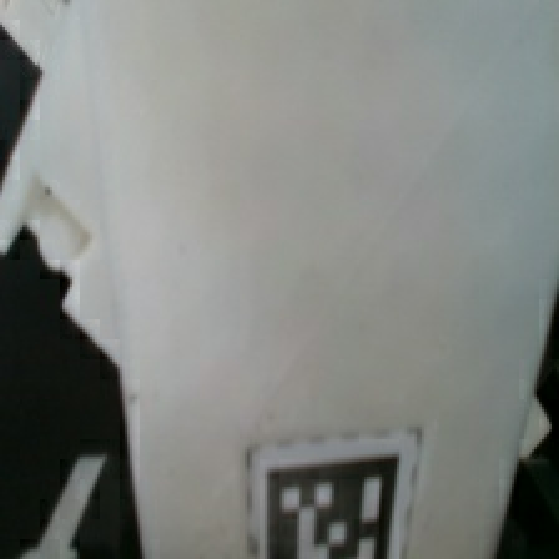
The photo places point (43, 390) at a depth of 9.6 inches.
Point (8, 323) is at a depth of 9.0 inches.
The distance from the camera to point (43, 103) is 2.9 inches.
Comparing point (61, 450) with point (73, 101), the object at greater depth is point (61, 450).
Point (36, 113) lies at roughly 2.9 inches from the camera.
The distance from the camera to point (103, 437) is 10.2 inches.
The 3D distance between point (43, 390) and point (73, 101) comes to 8.3 inches.
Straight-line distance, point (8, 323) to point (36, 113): 7.7 inches.
